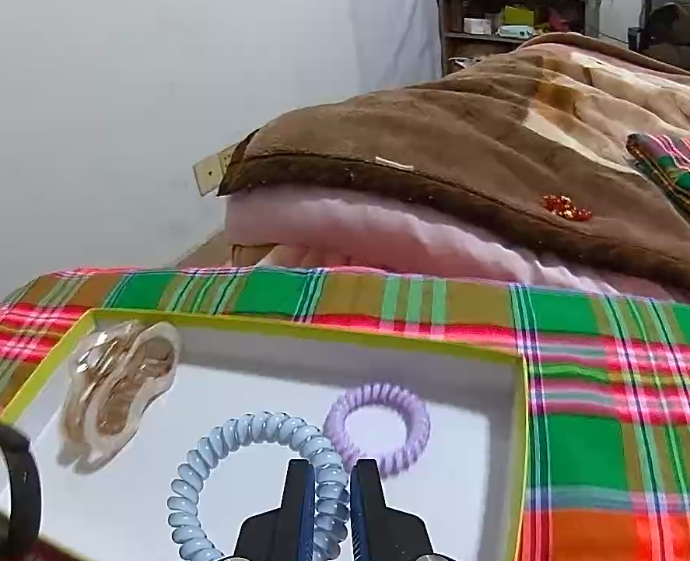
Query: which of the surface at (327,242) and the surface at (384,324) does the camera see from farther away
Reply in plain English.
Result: The surface at (327,242).
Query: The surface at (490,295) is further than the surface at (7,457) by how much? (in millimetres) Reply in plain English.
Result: 174mm, approximately.
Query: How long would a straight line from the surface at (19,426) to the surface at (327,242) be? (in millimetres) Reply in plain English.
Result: I'd say 329mm.
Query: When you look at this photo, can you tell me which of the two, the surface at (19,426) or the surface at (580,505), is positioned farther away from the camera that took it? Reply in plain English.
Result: I think the surface at (19,426).
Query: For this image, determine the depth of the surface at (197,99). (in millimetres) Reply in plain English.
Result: 1134mm.
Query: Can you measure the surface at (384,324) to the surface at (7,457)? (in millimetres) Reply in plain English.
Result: Roughly 220mm in a straight line.
